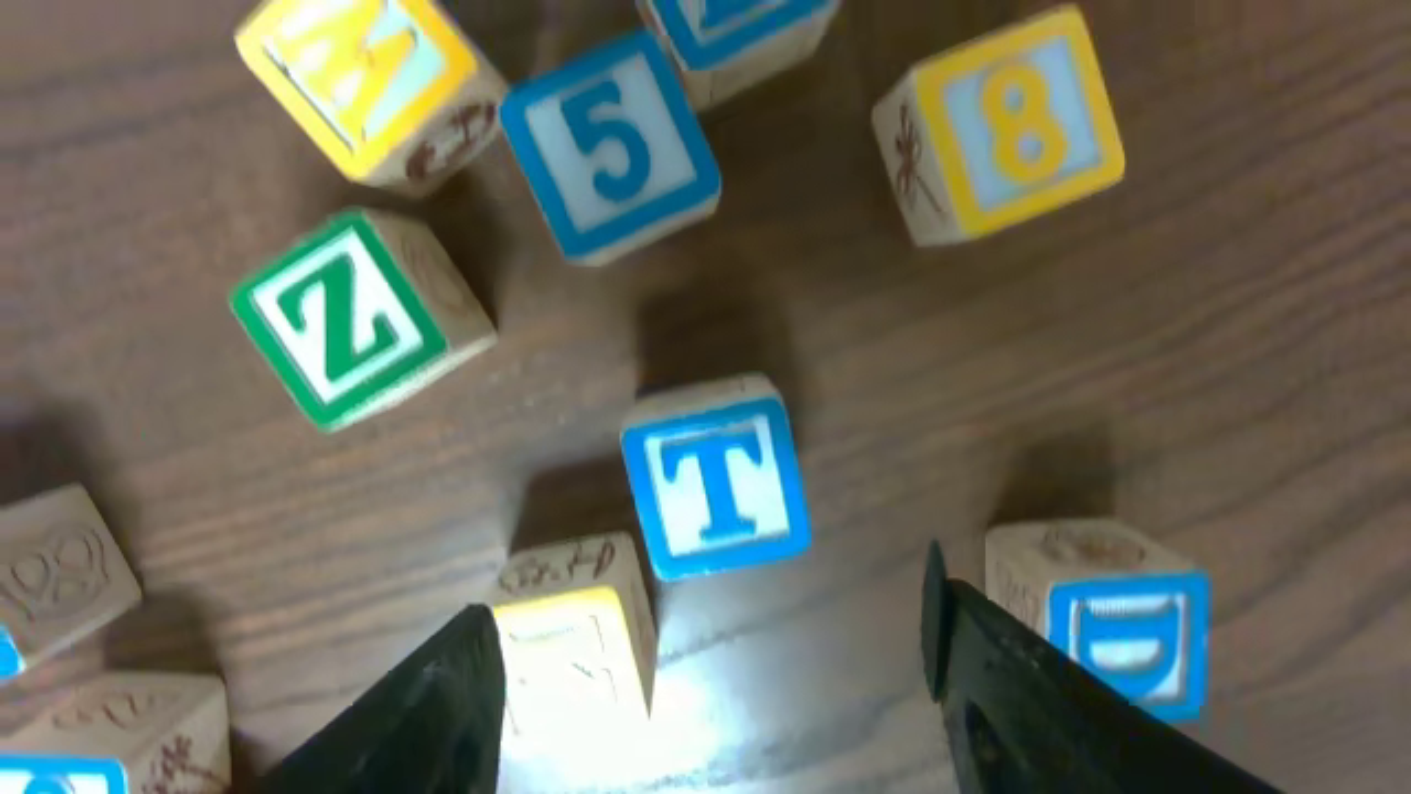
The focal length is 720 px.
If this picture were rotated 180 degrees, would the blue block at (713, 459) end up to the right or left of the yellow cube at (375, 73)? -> left
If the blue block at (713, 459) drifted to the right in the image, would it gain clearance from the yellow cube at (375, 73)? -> yes
